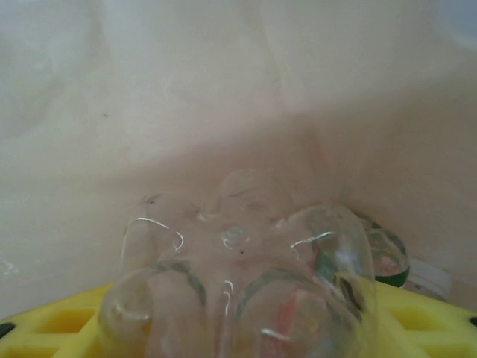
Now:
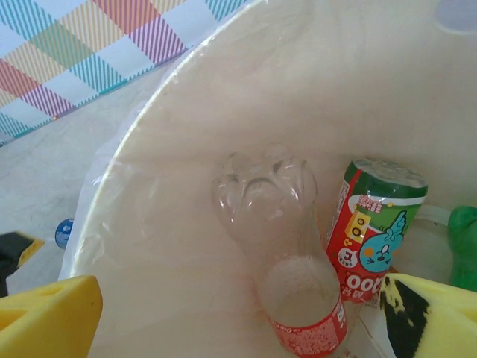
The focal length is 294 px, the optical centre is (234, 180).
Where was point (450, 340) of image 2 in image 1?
on the gripper
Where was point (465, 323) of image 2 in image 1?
on the gripper
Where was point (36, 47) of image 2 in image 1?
out of view
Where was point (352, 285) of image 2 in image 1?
out of view
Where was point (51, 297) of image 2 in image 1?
on the gripper
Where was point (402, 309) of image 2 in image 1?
on the gripper
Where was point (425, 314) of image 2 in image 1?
on the gripper
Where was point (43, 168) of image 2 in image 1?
out of view
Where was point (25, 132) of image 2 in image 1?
out of view
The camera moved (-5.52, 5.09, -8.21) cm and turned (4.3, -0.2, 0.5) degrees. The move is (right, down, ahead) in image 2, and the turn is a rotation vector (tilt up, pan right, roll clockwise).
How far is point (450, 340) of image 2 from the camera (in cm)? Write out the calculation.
In image 1: it moves with the camera, so can't triangulate
Depth ~ 6.4 cm
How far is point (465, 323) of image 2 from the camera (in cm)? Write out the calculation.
In image 1: it moves with the camera, so can't triangulate
Depth ~ 6.2 cm
